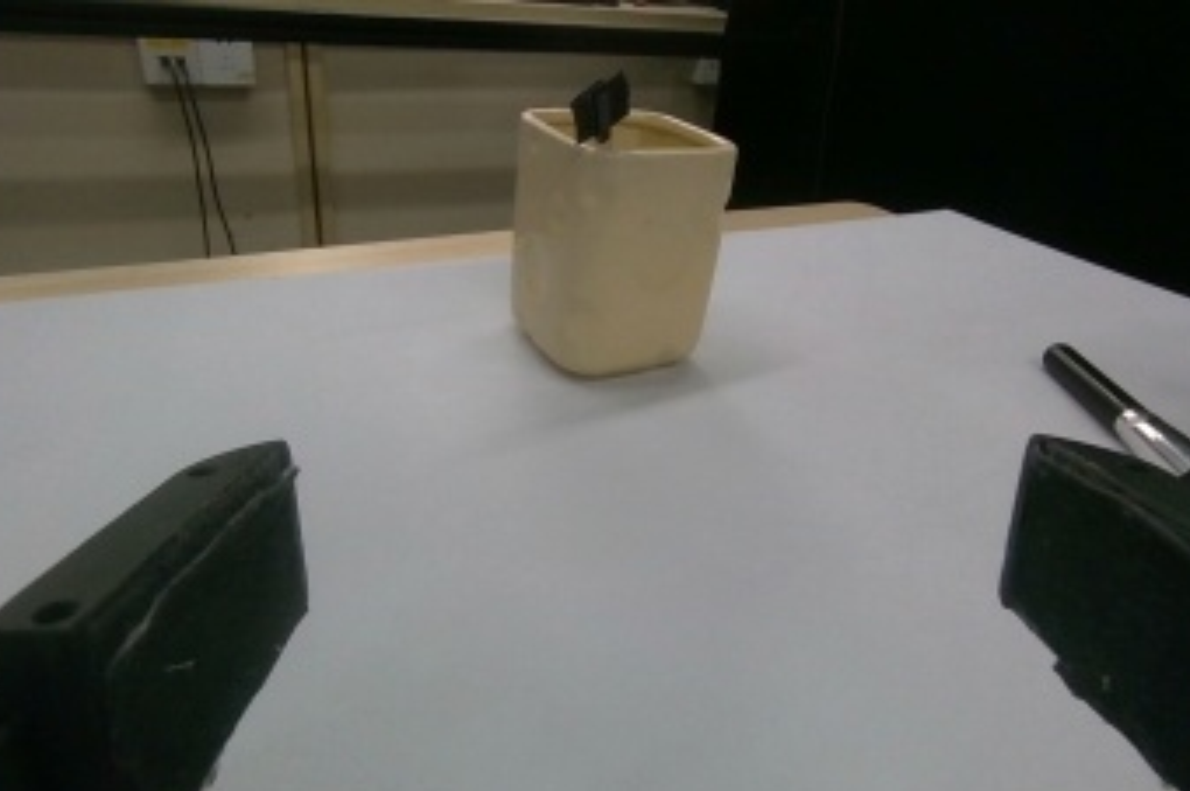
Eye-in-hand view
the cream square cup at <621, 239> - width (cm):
10
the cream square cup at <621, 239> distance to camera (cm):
32
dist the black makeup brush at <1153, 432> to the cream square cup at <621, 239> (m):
0.26
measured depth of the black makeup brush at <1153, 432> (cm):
34
